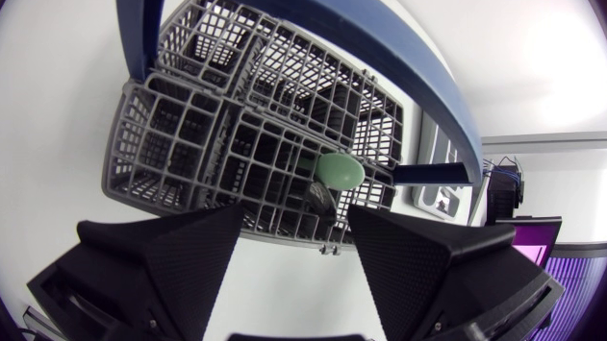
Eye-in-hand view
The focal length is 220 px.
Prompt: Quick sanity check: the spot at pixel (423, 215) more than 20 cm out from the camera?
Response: Yes.

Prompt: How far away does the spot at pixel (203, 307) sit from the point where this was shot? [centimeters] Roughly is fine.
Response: 7 cm.

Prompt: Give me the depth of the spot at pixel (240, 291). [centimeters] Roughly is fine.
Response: 24 cm.

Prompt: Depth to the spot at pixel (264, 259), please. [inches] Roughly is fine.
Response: 10 in.

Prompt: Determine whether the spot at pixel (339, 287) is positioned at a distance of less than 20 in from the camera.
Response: Yes.

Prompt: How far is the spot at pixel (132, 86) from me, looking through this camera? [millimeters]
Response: 82 mm.

